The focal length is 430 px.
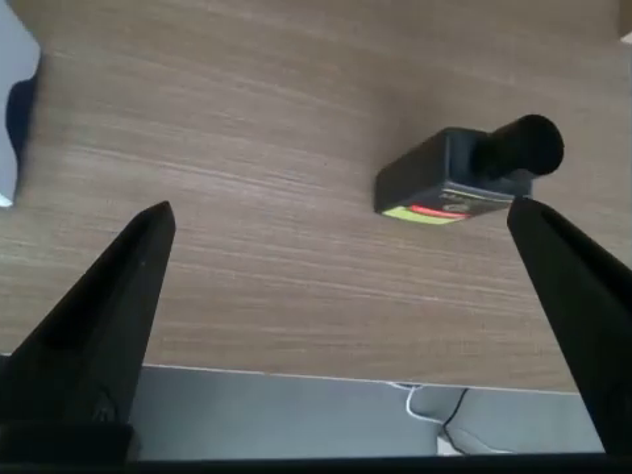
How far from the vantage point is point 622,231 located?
41.0 cm

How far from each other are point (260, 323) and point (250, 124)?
14.5 cm

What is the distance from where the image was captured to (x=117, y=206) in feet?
0.936

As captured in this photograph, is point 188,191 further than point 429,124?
No

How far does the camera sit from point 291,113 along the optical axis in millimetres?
331

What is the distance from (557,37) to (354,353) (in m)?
0.361

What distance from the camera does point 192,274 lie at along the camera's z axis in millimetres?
292

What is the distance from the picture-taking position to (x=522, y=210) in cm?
11.9

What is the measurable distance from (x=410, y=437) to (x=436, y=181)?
0.894 m

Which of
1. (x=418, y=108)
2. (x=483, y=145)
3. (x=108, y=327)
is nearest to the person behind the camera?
(x=108, y=327)

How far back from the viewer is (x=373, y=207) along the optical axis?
339mm

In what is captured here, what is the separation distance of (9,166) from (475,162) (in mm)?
275

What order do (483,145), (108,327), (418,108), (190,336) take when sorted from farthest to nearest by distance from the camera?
(418,108)
(190,336)
(483,145)
(108,327)

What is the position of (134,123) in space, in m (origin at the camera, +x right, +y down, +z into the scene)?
(-0.126, -0.079, 0.297)

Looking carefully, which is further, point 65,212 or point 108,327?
point 65,212

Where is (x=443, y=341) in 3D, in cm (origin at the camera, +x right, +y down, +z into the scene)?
(9.8, 8.1, 33.9)

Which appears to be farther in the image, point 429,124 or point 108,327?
point 429,124

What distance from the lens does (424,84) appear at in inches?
14.57

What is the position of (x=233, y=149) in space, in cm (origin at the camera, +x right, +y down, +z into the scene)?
(-6.0, -6.4, 31.4)

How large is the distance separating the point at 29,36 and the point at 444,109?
309 millimetres

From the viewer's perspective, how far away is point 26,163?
273 mm

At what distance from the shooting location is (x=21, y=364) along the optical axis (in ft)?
0.228

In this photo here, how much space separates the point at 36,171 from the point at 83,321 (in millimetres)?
245
